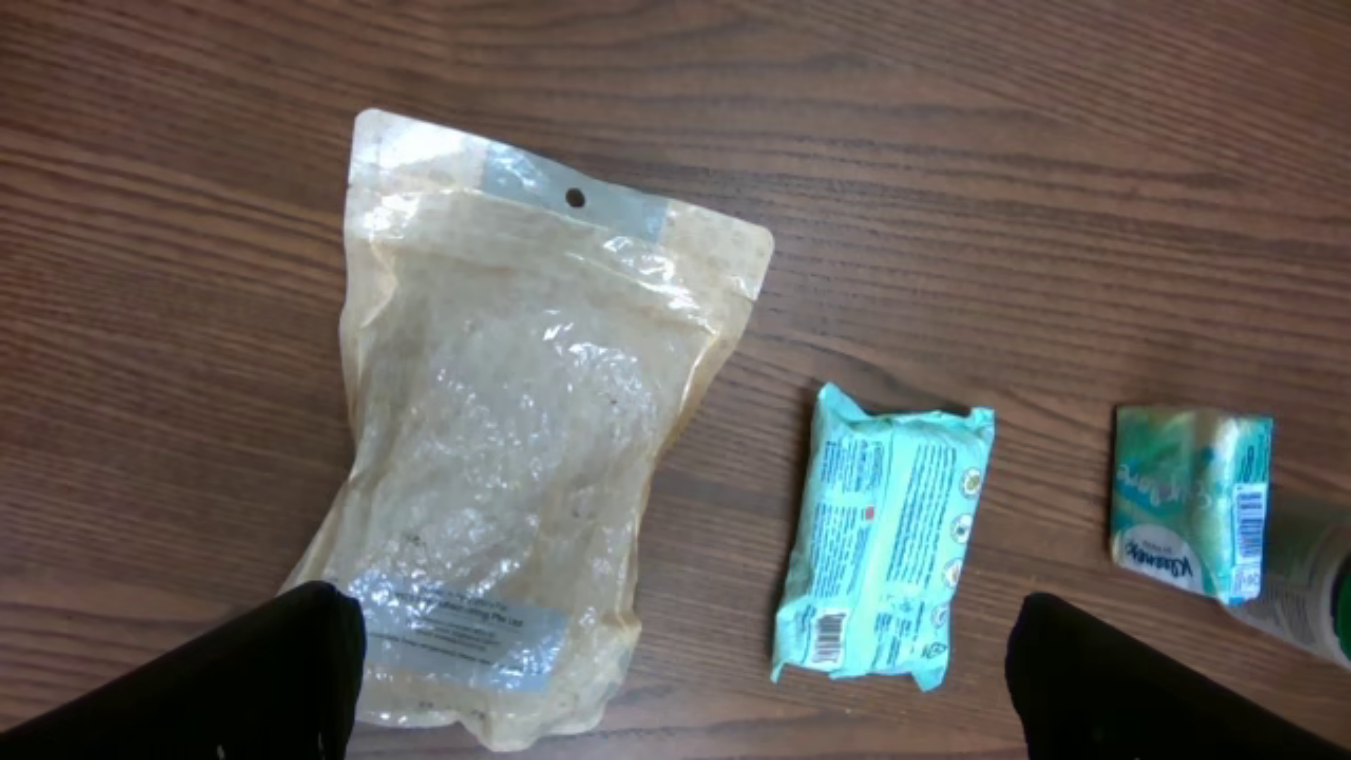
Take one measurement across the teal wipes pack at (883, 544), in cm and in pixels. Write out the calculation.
Actual size ≈ 7.0 cm
Edge pixels: (799, 529), (961, 559)
Size in the image = √((961 − 799)² + (559 − 529)²) = 165 px
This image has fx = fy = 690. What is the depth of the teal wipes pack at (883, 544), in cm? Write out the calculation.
Depth = focal length × actual size / size in the image = 690 × 7.0 / 165 = 29.3 cm
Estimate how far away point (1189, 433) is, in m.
0.280
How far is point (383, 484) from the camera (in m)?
0.240
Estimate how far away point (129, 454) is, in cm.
26.4
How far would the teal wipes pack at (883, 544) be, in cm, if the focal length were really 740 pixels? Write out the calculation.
Depth = focal length × actual size / size in the image = 740 × 7.0 / 165 = 31.4 cm
